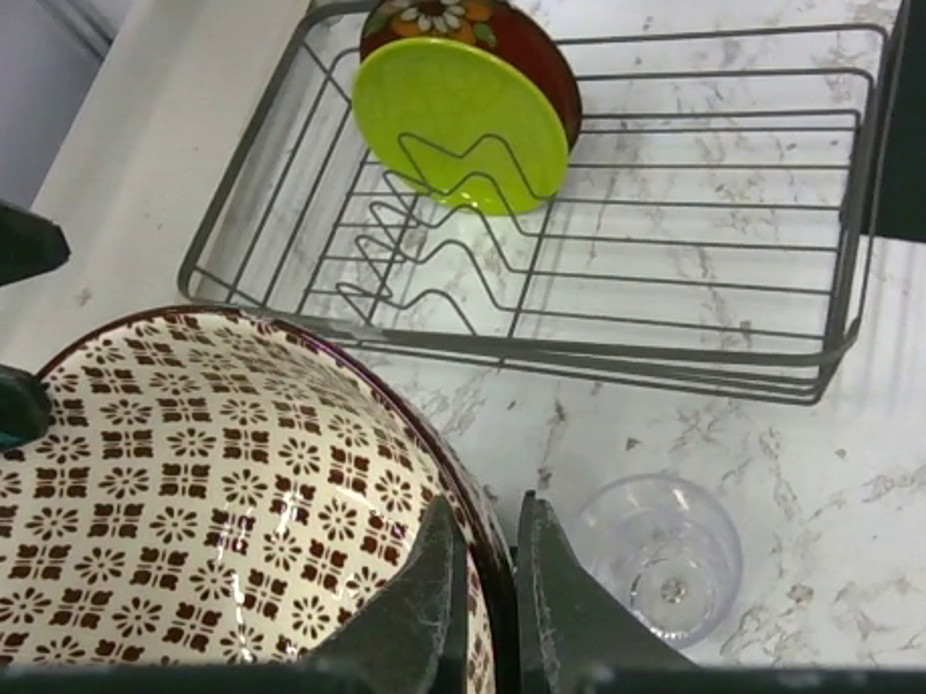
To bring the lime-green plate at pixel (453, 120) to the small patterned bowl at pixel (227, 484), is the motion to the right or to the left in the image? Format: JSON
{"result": "left"}

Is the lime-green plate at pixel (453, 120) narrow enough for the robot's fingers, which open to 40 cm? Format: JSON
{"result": true}

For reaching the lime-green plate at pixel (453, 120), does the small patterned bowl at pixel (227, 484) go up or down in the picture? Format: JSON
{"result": "up"}

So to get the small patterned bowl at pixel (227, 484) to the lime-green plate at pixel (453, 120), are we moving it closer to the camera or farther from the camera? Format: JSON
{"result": "farther"}

